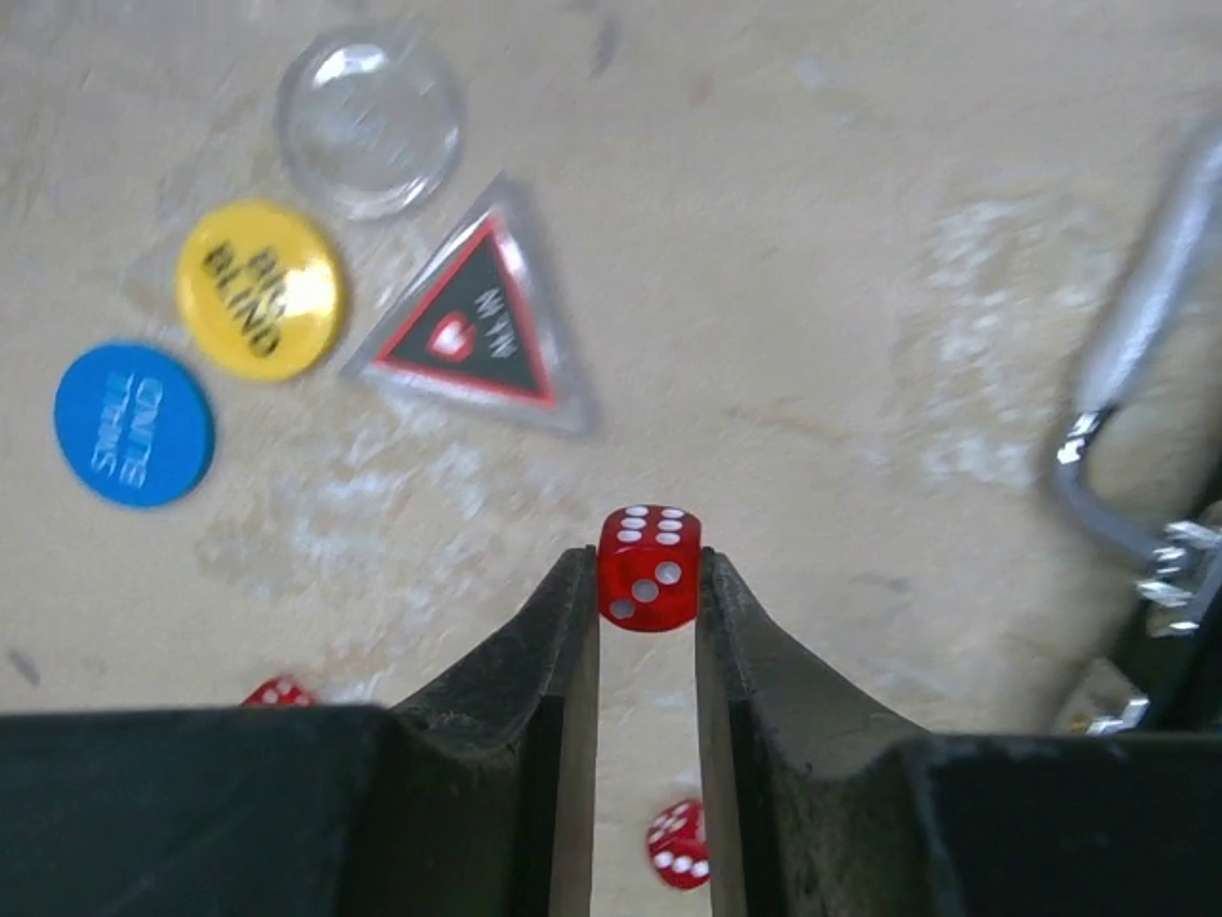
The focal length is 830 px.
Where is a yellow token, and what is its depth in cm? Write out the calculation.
Location: (256, 272)
Opposite edges: (260, 201), (260, 379)
Span in the image = 379 - 201 = 178 px
Physical span ≈ 5.0 cm
Depth = focal length × physical span / span in the image = 830 × 5.0 / 178 = 23.3 cm
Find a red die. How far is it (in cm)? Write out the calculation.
Location: (650, 545)
Opposite edges: (649, 507), (649, 631)
Span in the image = 631 - 507 = 124 px
Physical span ≈ 2.2 cm
Depth = focal length × physical span / span in the image = 830 × 2.2 / 124 = 14.7 cm
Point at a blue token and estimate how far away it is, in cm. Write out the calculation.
Location: (132, 415)
Opposite edges: (73, 364), (194, 485)
Span in the image = √((194 - 73)² + (485 - 364)²) = 171 px
Physical span ≈ 5.1 cm
Depth = focal length × physical span / span in the image = 830 × 5.1 / 171 = 24.8 cm
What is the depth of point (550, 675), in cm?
8.8
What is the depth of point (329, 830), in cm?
3.0
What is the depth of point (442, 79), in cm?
22.1
